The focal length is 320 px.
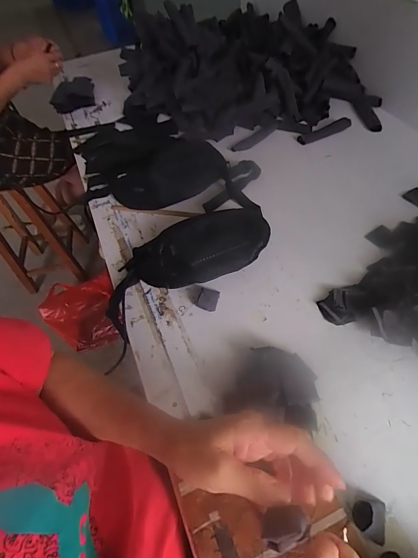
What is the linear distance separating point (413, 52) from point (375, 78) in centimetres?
11.7

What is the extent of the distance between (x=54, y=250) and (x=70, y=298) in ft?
0.86

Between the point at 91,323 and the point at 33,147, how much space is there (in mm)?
718

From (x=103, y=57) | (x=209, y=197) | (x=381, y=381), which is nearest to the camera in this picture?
(x=381, y=381)

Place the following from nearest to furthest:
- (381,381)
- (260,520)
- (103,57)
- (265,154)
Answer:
(260,520) → (381,381) → (265,154) → (103,57)

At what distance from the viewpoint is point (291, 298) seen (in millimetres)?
577

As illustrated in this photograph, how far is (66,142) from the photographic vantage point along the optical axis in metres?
1.18

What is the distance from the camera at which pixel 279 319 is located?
558 mm

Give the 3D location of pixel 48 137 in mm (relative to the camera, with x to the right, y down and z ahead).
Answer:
(-567, -502, 1149)

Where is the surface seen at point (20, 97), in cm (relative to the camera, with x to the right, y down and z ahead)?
(-64.2, -62.1, 110.9)

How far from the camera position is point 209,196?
0.77 m

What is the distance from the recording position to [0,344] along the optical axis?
293mm

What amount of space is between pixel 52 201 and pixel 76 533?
146.2 cm

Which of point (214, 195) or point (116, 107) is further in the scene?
point (116, 107)

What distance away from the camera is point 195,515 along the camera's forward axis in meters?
0.40

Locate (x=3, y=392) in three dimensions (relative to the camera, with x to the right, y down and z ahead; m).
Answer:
(-0.169, 0.093, 0.271)

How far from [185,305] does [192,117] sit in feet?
2.18

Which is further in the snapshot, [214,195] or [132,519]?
[214,195]

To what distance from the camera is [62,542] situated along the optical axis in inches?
9.01

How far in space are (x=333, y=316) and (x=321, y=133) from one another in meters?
0.58

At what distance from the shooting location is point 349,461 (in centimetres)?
42.3

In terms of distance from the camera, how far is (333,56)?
937 mm

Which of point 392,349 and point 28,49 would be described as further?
point 28,49
